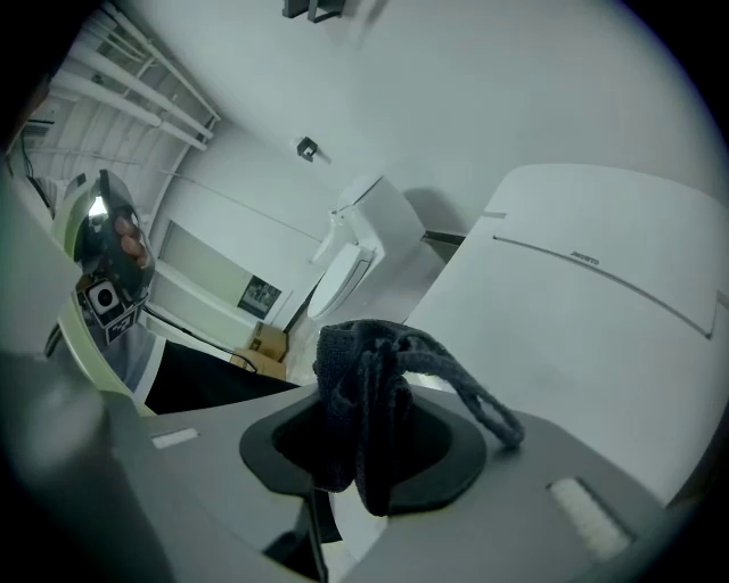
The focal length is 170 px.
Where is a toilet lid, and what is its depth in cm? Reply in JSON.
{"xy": [347, 268], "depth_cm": 72.0}
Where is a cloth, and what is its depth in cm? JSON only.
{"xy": [360, 374], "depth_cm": 7.6}
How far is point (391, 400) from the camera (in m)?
0.074
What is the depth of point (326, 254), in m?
1.587
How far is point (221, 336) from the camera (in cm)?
244.0
